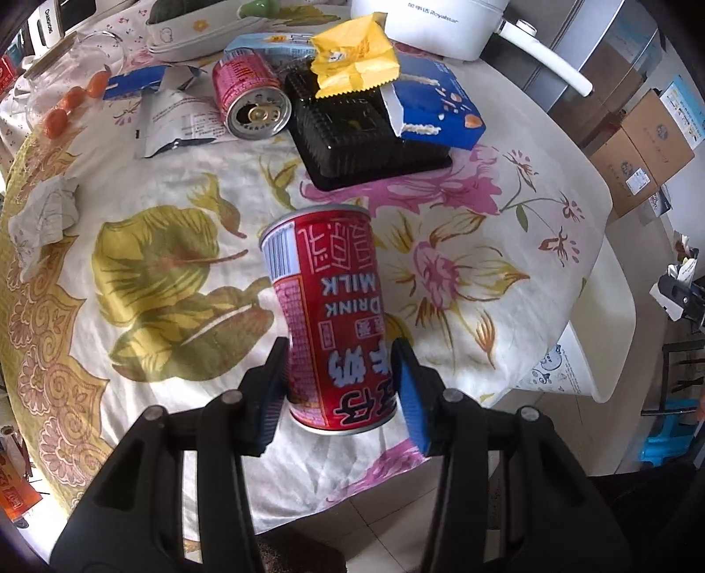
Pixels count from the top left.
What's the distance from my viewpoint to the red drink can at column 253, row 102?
149 millimetres.
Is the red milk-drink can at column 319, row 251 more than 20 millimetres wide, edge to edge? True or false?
True.
